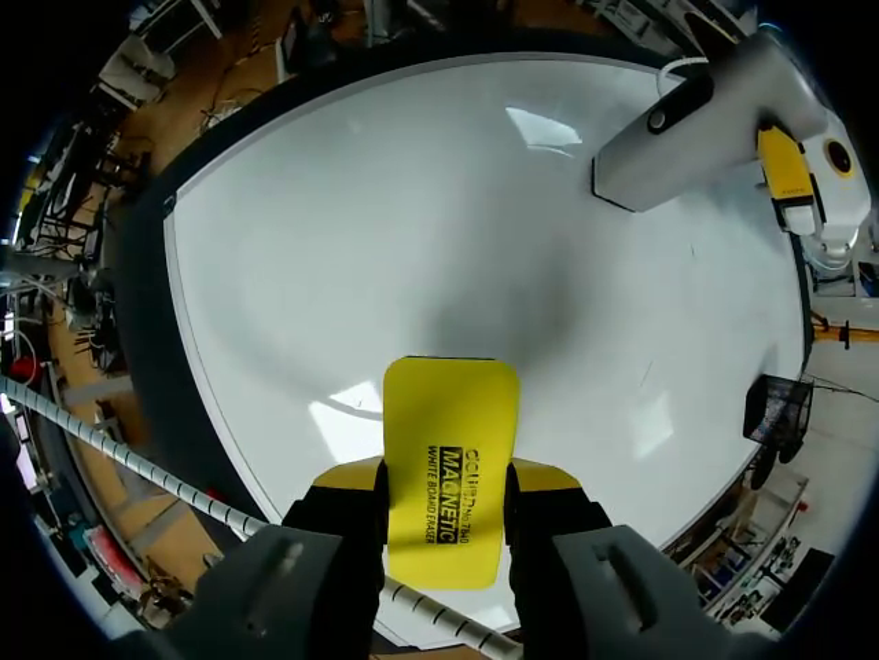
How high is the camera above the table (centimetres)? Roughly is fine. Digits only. 18
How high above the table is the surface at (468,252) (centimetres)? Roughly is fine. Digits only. 0
